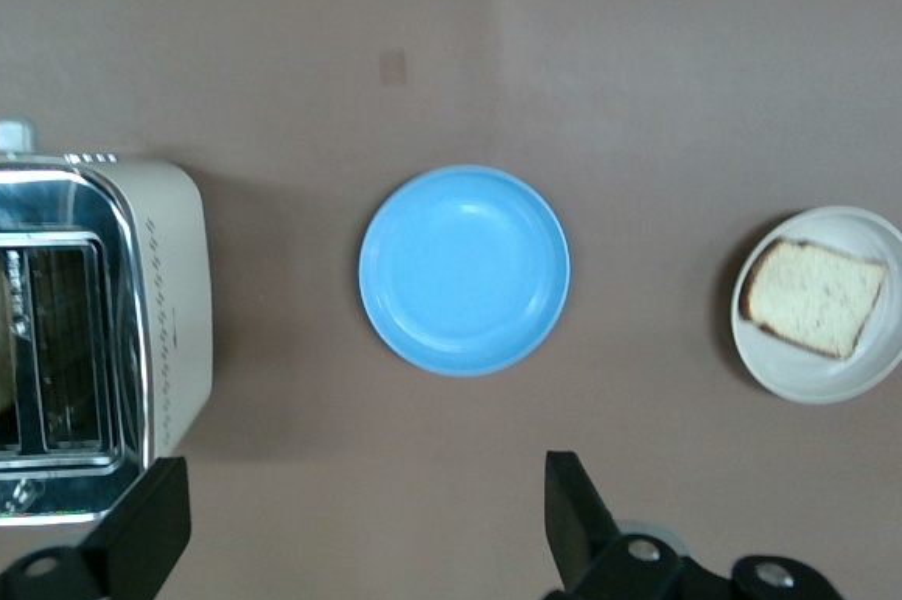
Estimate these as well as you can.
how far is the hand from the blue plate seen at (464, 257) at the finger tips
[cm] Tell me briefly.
Distance is 42.4 centimetres.
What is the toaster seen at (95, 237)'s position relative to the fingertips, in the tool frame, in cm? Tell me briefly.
19.2 centimetres left, 4.4 centimetres up and 22.5 centimetres forward, gripper frame.
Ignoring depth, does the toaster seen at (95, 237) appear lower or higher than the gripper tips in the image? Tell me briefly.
In the image, the toaster seen at (95, 237) appears higher than the gripper tips.
